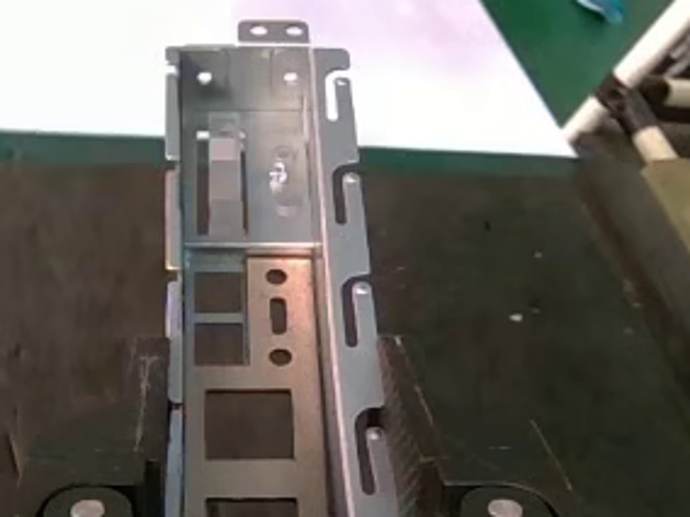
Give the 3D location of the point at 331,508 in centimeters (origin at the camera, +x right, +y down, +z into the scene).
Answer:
(-0.2, 3.8, 15.8)

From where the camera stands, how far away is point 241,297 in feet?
0.59

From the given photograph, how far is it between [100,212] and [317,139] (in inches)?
3.28

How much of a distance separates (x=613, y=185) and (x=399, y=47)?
0.25 meters

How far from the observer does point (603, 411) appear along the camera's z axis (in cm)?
28.9

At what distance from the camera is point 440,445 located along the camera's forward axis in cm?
13.4

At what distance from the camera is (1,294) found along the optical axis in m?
0.23

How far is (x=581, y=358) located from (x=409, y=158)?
0.08m

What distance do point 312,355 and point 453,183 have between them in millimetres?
156

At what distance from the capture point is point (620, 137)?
1191 millimetres

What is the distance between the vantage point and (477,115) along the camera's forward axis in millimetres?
571

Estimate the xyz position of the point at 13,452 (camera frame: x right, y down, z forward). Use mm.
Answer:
(-67, 39, 206)

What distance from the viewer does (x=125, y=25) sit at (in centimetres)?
46.9

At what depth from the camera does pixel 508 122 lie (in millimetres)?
582

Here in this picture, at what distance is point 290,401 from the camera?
0.17 meters

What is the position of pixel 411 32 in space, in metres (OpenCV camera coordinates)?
(0.033, -0.119, 0.585)

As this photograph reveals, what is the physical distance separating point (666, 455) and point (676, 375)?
0.03 meters

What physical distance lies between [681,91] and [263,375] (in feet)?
3.83
